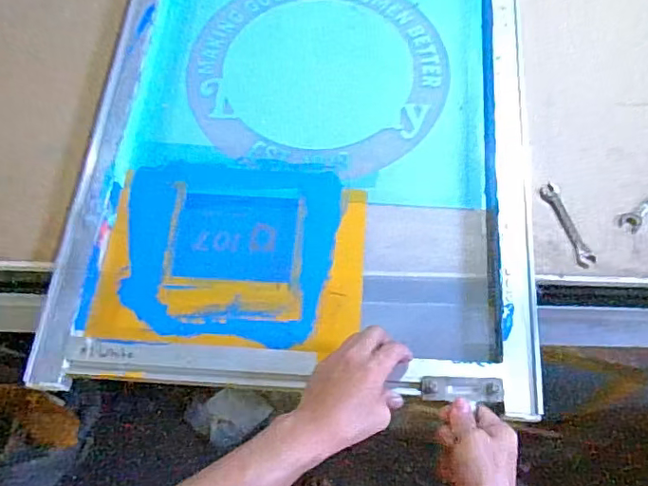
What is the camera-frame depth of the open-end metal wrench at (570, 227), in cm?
64.0
